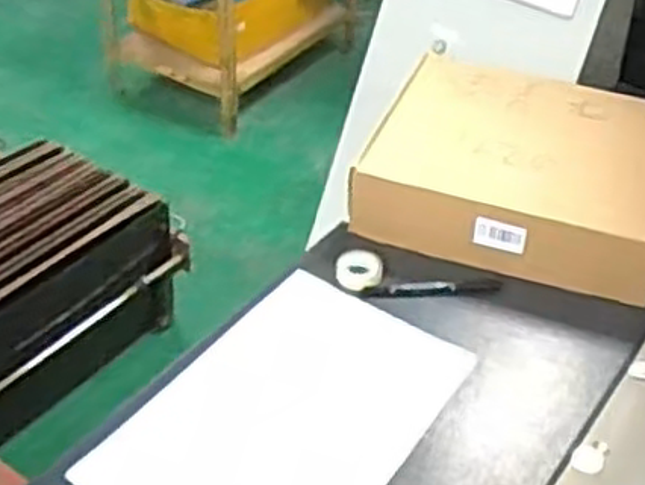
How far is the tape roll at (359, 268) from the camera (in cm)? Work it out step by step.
Endpoints: (334, 270), (384, 270)
Physical span ≈ 5.0 cm
Span in the image = 384 − 334 = 50 px
Focal length ≈ 970 px
Distance from the camera = focal length × physical span / span in the image = 970 × 5.0 / 50 = 97.0 cm
